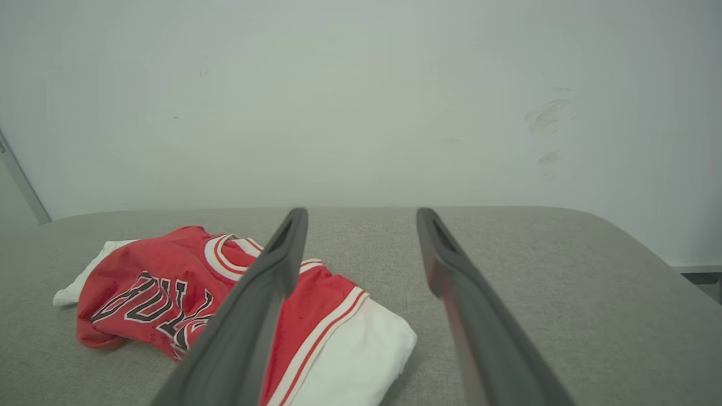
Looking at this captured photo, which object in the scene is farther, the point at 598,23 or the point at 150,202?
the point at 150,202

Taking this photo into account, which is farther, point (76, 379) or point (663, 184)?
point (663, 184)

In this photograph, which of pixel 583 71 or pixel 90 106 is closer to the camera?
pixel 583 71

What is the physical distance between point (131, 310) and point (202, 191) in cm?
55.2

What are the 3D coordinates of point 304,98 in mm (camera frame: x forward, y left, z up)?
(604, 119, 222)

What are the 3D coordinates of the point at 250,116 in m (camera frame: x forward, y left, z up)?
(0.634, 0.251, 0.193)

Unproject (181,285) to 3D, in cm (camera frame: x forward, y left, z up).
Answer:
(25.0, 16.3, -7.9)

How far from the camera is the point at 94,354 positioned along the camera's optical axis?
0.779 ft

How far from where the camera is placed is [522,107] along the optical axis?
1.837 ft

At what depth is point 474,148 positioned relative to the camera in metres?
0.607

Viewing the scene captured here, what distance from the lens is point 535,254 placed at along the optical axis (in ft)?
1.083

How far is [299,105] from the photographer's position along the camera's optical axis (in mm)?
612

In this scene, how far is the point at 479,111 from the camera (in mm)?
573

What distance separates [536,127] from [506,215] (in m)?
0.269

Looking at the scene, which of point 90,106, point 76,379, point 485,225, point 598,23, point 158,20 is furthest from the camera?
point 90,106

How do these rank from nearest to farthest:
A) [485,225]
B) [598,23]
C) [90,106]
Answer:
[485,225] → [598,23] → [90,106]

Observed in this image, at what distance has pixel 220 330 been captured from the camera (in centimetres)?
6.1

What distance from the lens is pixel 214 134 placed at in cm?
66.3

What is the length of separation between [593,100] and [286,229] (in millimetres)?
699

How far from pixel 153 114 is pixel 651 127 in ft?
3.683

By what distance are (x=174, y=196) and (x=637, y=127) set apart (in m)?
1.121

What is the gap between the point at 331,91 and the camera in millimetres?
591

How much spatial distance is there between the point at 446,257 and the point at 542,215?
1.438ft
